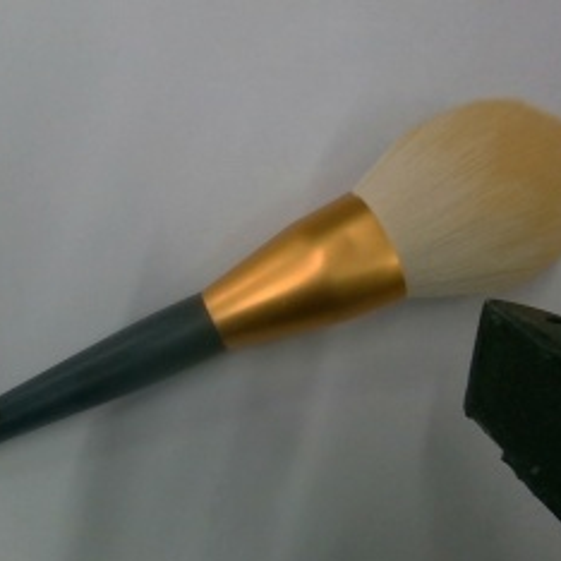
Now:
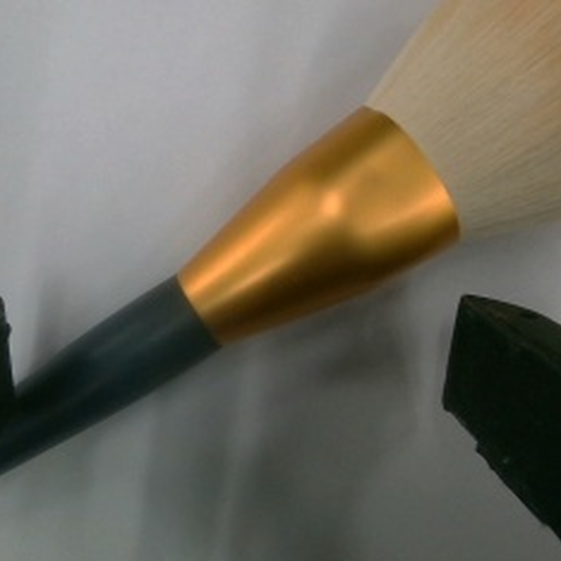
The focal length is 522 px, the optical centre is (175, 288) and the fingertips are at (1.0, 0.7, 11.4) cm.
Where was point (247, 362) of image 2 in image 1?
[245, 365]
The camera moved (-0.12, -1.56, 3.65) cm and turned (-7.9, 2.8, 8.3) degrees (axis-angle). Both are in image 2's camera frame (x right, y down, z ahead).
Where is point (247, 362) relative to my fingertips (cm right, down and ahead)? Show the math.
Same point in image 1: (245, 365)
Lens distortion: small
Without the rotation = (245, 365) rotated by (7.9, -2.8, -8.3) degrees = (224, 284)
Disparity in y = 284 - 362 = -78 px
Pixels from centre = 284 - 288 = -4 px
Depth = (focal length * move down - pixels from centre * move ahead) / disparity = (522 * (-1.56) - (-4) * 3.65) / (-78) = (-814.32 - (-14.6)) / (-78) = -799.72 / (-78) = 10.3 cm
Right of the camera = (x - centre x) * depth / focal length = (247 - 175) * 10.3 / 522 = 1.4 cm
Down from the camera = (y - centre y) * depth / focal length = (362 - 288) * 10.3 / 522 = 1.5 cm
From the fingertips = (right, down, depth) - fingertips = (1.4, 1.5, 10.3) - (1.0, 0.7, 11.4) = (0.4, 0.8, -1.1) cm
Between the fingers? yes
